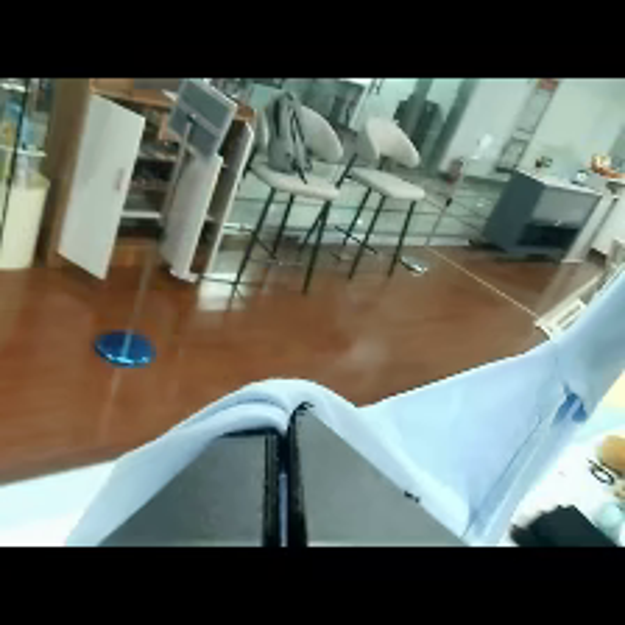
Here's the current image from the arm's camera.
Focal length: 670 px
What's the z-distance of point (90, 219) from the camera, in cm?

289.8 centimeters.

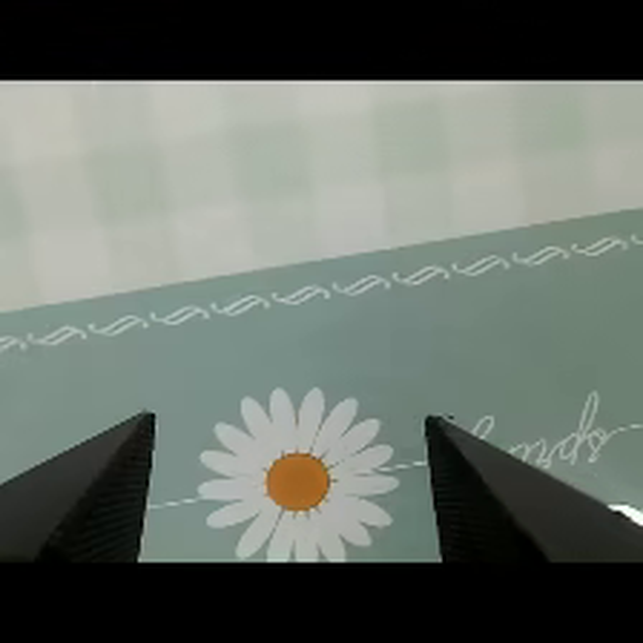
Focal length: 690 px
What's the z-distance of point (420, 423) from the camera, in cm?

40.4 centimeters.

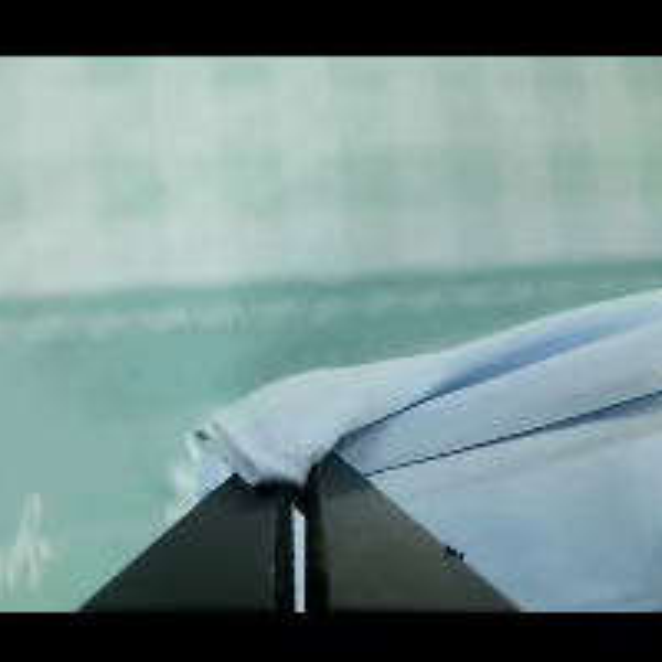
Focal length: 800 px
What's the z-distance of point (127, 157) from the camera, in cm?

47.3 centimeters.

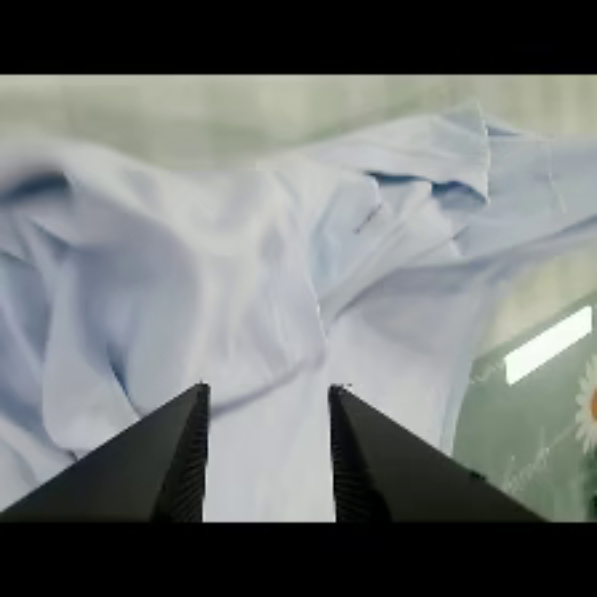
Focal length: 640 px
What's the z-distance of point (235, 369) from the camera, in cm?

35.8 centimeters.

